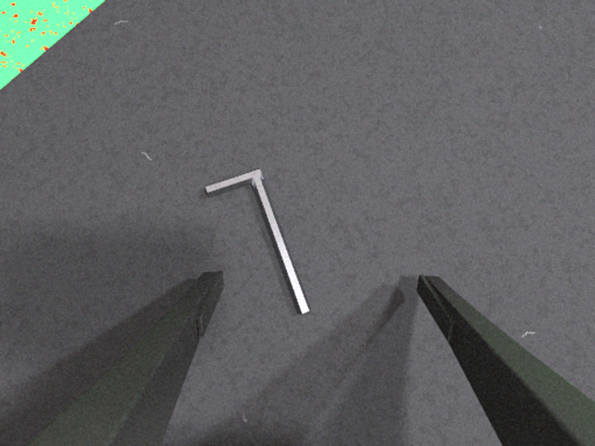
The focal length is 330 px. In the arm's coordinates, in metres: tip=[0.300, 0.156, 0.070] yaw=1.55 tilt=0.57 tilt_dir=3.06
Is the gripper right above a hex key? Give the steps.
Hex key: pixel (272, 228)
Spot straight below the gripper: (318, 281)
Offset right in the image ≈ -0.022 m
Offset up in the image ≈ 0.024 m
Image right, in the arm's axes = (cos(yaw), sin(yaw)) = (cos(1.55), sin(1.55)) = (0.021, 1.000)
Image up, in the arm's axes = (-sin(yaw), cos(yaw)) = (-1.000, 0.021)
Move = offset right × image right + offset up × image up = -0.022 × (0.021, 1.000) + 0.024 × (-1.000, 0.021) = (-0.024, -0.021) m
Goal = tip + move = (0.300, 0.156) + (-0.024, -0.021) = (0.276, 0.135) m
Distance to move = √((-0.024)² + (-0.021)²) = 0.032 m
Lined up (within 0.02 m)? 0.032 ≥ 0.02, so no
